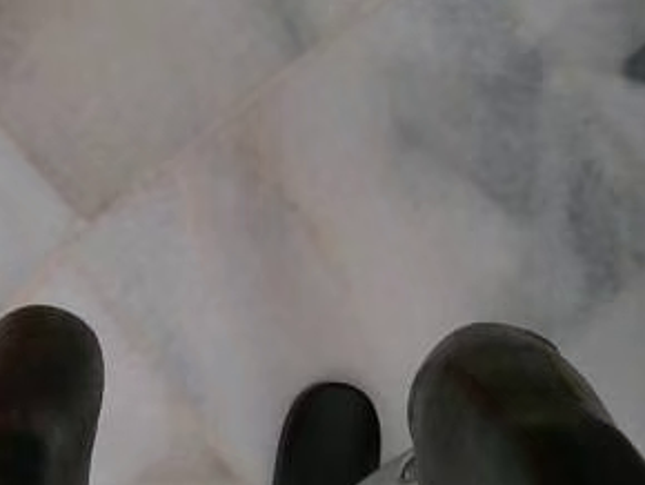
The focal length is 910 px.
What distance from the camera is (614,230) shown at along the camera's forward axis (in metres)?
0.697

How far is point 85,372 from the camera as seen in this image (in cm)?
9.6

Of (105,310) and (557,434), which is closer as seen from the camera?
(557,434)

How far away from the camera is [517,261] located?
0.684 meters

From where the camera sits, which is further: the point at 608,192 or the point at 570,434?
the point at 608,192

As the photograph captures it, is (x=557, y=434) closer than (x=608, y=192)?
Yes

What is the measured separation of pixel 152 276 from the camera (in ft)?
2.108

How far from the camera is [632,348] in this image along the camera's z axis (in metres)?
0.688

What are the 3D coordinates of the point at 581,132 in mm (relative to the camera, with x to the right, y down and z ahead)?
(186, -78, 702)

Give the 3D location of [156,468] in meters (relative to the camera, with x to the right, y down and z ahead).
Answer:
(-0.119, 0.162, 0.624)

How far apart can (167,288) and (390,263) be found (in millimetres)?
163

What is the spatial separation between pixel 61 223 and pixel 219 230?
0.376 ft

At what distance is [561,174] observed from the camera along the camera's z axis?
696mm

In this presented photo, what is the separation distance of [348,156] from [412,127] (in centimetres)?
5.2

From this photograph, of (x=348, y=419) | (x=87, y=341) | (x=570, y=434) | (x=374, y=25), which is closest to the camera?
(x=570, y=434)

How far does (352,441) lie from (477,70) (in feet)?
0.946

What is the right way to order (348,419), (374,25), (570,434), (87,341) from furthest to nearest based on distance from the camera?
(374,25)
(348,419)
(87,341)
(570,434)

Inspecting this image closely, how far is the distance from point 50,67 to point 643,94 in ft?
1.431

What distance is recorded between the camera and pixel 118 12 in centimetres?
66.4

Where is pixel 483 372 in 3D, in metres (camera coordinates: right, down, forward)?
(0.016, 0.013, 0.094)

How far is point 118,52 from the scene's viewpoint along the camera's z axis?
2.166 ft

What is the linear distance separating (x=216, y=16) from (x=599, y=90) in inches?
11.26

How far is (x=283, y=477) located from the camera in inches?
24.00
